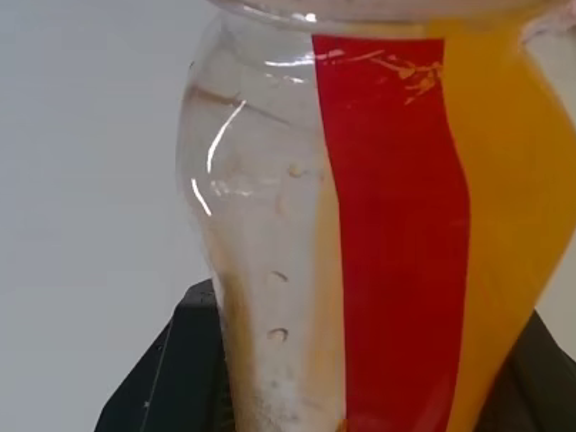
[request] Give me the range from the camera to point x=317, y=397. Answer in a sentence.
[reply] Its depth is about 7 cm.
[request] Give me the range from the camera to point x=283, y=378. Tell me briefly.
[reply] 7 cm or so.
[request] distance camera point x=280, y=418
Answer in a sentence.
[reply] Point x=280, y=418 sits about 7 cm away.
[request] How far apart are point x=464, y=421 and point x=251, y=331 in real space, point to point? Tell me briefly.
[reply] Straight line: 3 cm.
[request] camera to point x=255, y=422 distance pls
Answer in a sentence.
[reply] The camera is 7 cm from point x=255, y=422.
